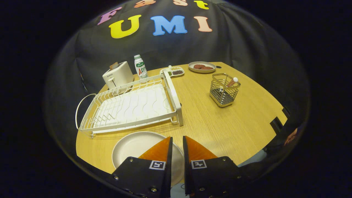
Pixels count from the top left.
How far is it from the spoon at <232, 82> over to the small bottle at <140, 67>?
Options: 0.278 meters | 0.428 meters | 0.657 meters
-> 0.428 meters
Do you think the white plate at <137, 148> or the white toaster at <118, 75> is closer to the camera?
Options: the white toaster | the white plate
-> the white plate
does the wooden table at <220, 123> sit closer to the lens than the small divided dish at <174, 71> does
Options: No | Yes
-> Yes
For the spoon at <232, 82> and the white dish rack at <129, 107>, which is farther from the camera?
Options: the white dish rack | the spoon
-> the white dish rack
